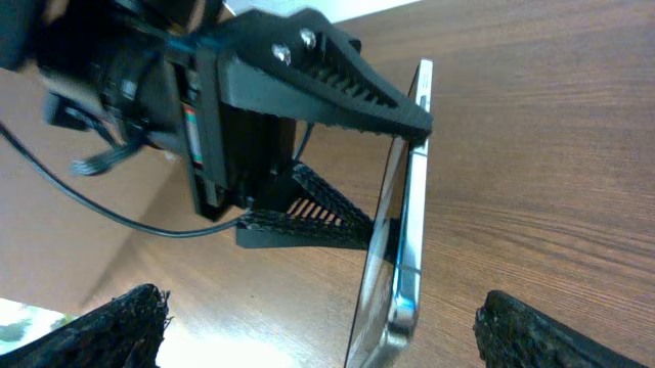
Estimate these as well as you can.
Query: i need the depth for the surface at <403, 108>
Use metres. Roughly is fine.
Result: about 0.13 m
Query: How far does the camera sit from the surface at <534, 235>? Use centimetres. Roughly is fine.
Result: about 29 cm
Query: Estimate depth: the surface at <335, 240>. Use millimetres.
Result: about 177 mm
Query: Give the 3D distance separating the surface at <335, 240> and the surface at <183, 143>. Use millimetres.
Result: about 89 mm
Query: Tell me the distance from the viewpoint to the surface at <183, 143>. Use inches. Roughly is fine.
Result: about 6 in
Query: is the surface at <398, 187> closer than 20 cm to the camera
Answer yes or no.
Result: yes
